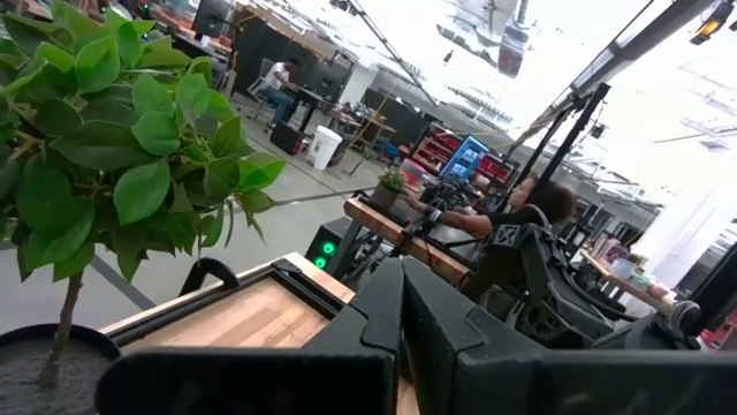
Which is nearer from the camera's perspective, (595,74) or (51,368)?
(51,368)

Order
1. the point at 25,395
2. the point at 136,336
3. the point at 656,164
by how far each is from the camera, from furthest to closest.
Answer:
the point at 656,164, the point at 136,336, the point at 25,395

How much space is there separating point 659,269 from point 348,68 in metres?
3.938

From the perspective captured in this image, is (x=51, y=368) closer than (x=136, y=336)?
Yes

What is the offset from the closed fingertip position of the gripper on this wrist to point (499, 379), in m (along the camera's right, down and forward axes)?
(0.006, 0.002, -0.064)

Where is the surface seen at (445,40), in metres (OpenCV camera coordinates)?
(0.861, -1.963, 4.308)

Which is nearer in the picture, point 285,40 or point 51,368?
point 51,368

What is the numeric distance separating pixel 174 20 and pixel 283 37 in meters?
1.448

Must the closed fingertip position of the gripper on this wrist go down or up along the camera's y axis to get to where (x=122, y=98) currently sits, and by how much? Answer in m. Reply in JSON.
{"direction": "up", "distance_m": 0.086}

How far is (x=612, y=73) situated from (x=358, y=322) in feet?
8.657

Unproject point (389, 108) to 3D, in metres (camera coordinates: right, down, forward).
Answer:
(0.235, -1.258, 4.635)

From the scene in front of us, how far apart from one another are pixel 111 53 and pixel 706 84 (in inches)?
159.41

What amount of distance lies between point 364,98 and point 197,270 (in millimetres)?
4256

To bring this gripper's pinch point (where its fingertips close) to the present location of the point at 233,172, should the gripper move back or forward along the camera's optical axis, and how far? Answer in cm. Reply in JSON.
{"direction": "forward", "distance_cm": 13.7}

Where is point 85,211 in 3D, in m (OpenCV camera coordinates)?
(-0.173, 0.001, 0.224)

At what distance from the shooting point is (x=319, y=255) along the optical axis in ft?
7.172

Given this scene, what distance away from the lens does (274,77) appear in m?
4.669

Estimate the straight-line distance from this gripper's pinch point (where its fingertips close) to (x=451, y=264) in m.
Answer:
1.562

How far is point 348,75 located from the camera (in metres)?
4.648

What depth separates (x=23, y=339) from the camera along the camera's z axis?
0.365 meters

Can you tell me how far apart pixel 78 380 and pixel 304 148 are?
4.509 metres

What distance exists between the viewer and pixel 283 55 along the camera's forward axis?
4.646m

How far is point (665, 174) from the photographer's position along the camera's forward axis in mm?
3916

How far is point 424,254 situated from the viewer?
5.371 feet

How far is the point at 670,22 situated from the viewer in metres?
1.600

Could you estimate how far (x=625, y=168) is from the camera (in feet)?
13.276

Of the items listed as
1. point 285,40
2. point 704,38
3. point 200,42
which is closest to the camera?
point 704,38
